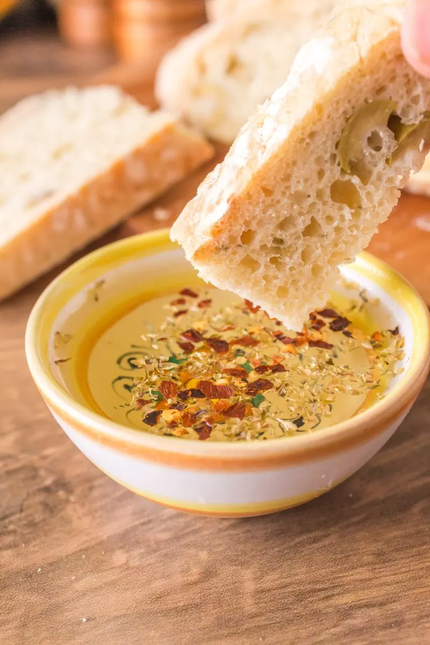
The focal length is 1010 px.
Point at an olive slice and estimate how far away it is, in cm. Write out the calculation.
Pixel: (362, 136)
Edges: (348, 173), (378, 100)
Apparent span = √((378 - 348)² + (173 - 100)²) = 79 px
Real span ≈ 1.9 cm
Depth = focal length · real span / apparent span = 1010 · 1.9 / 79 = 24.3 cm
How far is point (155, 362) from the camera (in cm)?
29.3
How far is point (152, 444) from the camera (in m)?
0.238
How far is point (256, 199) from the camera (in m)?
0.249
